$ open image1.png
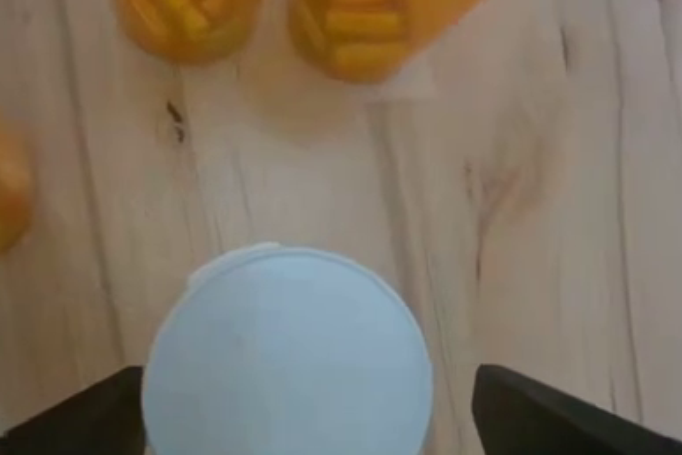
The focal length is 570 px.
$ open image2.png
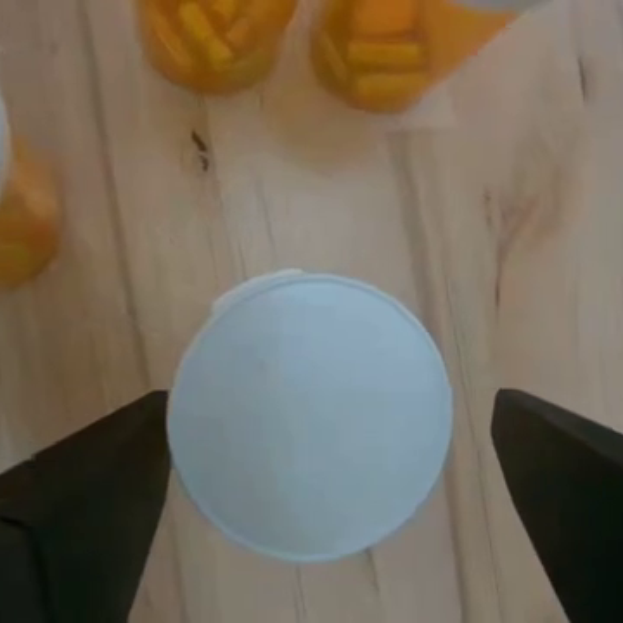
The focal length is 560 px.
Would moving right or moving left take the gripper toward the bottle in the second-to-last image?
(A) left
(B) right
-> A
